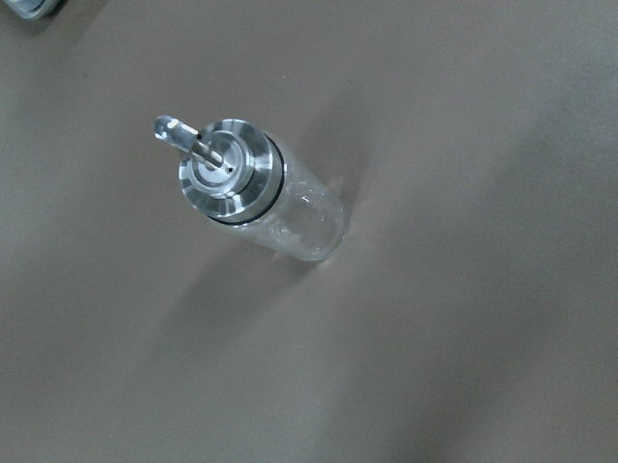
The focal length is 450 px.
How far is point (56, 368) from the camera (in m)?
0.43
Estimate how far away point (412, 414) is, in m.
0.34
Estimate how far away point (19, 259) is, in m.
0.46
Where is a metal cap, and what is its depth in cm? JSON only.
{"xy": [230, 171], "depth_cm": 21.4}
